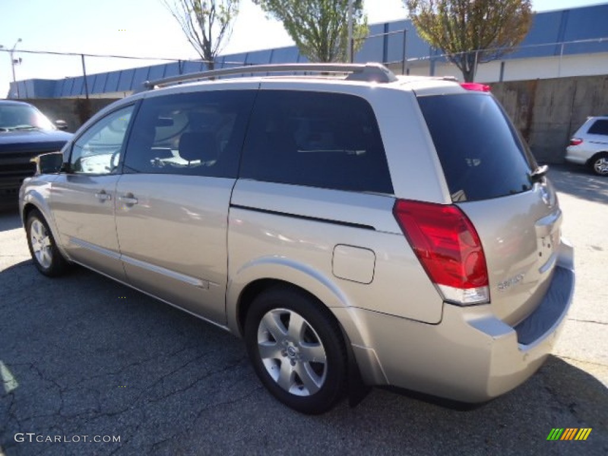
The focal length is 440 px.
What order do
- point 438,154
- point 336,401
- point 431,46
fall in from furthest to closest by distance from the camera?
point 431,46 > point 336,401 > point 438,154

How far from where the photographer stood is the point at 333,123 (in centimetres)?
229

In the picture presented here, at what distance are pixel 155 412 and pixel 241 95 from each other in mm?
1926

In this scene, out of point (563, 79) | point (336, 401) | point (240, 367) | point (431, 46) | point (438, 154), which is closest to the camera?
point (438, 154)

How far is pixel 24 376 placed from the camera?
9.43 ft

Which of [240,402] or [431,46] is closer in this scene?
[240,402]

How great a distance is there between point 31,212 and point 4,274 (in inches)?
28.7

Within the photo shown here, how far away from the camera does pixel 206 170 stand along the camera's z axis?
9.06 ft

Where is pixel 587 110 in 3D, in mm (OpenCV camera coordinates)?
(8301, -3433, 13016)

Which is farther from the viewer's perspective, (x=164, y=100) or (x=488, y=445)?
(x=164, y=100)

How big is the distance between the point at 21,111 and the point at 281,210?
339 inches

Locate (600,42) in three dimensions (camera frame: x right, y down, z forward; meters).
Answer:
(11.23, -7.02, 16.83)

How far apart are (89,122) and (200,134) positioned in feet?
5.27

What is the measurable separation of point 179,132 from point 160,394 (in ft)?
5.65

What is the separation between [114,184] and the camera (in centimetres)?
334

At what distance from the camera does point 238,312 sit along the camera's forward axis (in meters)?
2.66

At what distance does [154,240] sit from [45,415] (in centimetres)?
119

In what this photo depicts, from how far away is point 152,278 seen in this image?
3.21 m

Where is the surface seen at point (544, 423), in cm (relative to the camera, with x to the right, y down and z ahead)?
(129, 105, 238)

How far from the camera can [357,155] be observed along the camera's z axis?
2.17 m

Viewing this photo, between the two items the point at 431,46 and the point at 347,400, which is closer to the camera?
the point at 347,400

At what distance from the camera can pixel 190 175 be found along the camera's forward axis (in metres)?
2.84

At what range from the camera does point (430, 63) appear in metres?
17.2
